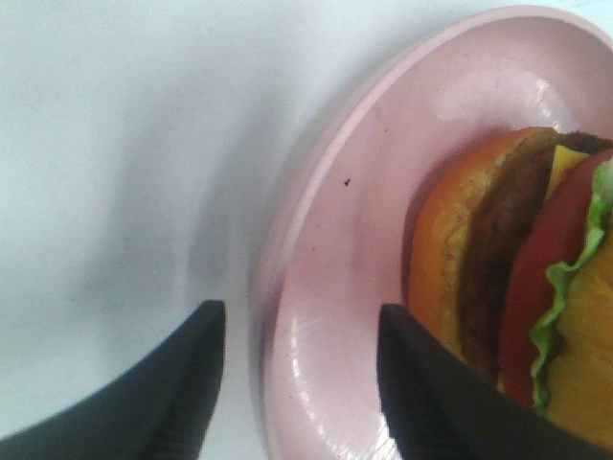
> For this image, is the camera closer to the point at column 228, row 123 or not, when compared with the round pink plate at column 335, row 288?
Yes
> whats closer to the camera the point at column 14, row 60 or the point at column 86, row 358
The point at column 14, row 60
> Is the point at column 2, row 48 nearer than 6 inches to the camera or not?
Yes
